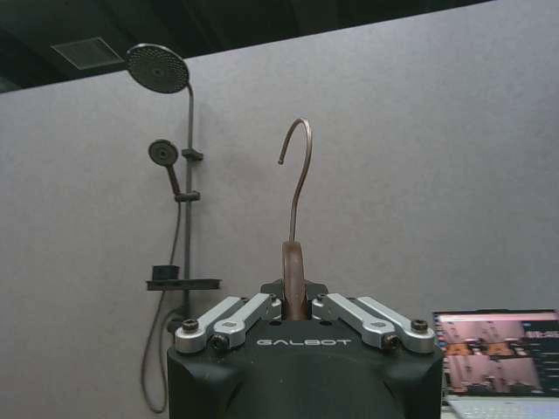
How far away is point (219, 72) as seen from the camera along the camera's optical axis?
1.30 meters

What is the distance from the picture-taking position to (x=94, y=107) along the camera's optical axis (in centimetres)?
141.6

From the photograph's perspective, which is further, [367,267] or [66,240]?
[66,240]

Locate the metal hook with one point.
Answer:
(304, 174)

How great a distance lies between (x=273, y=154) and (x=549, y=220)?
923 mm

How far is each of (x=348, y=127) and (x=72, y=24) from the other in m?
2.78

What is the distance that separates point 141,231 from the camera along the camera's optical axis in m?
1.22

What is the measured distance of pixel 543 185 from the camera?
3.117 feet

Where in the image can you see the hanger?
(293,266)

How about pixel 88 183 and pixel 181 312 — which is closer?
pixel 181 312

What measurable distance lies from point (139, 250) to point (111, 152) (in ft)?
1.57

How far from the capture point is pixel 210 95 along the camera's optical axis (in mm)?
1286

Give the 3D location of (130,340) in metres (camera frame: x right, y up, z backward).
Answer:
(-0.559, -0.505, -1.131)

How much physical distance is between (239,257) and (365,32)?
39.67 inches

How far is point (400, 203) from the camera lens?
1.03 metres

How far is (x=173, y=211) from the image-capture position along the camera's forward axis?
3.954 feet

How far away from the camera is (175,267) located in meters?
1.11

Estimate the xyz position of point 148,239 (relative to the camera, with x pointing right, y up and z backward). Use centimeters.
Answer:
(-51.8, -12.6, -120.6)
